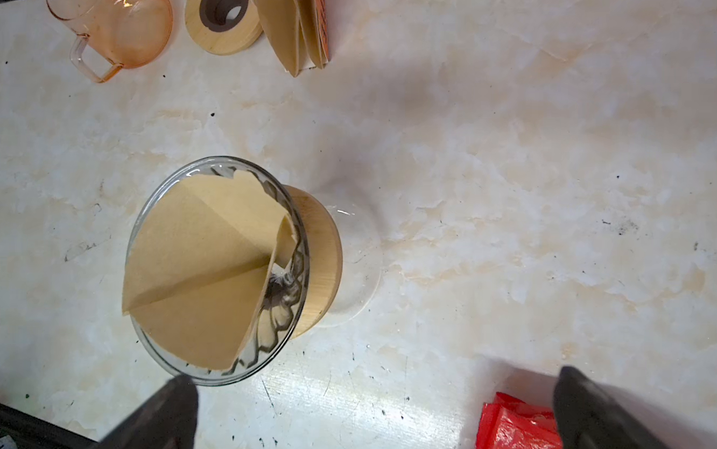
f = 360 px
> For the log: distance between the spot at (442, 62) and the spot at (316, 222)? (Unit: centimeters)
21.4
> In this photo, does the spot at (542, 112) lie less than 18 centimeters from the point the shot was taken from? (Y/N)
N
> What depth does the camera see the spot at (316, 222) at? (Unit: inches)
9.6
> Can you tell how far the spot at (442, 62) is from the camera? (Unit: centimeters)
34.6
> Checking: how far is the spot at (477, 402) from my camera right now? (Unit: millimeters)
328
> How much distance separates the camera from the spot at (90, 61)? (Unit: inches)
18.2
